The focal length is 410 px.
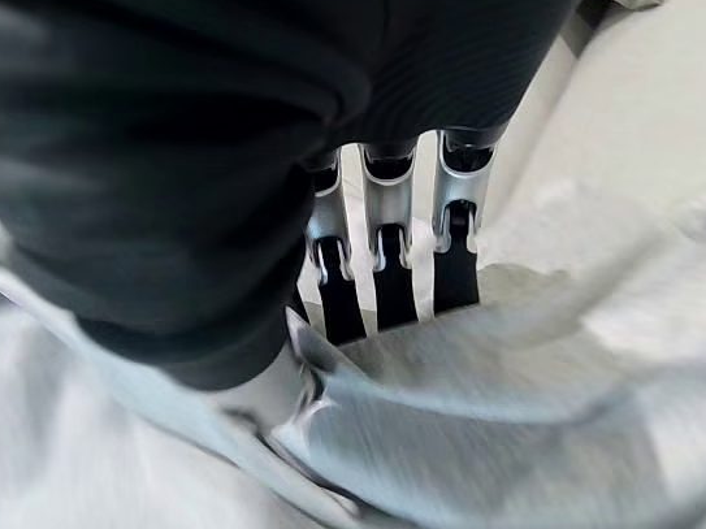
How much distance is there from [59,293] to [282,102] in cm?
4.7

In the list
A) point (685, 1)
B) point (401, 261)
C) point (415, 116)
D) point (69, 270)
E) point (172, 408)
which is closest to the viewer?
point (69, 270)

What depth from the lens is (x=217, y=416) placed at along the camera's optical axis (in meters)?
0.105

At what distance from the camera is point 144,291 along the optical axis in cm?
6.4

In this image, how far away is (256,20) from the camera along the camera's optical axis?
4.8 centimetres

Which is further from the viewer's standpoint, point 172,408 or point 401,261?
point 401,261

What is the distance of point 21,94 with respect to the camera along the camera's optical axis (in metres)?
0.043

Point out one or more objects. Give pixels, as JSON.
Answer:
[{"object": "cloth", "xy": [570, 428]}]

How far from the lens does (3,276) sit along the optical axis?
0.122 m

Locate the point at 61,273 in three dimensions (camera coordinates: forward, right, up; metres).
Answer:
(0.061, -0.044, -0.001)

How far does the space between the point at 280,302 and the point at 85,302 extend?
3.3 cm

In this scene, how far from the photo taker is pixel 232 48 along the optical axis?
0.161 ft

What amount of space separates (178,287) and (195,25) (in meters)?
0.036

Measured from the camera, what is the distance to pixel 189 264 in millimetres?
61

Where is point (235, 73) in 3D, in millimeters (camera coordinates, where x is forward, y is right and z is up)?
(51, -14, 24)

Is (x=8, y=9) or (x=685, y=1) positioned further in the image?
(x=685, y=1)

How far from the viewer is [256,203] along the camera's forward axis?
0.064 metres
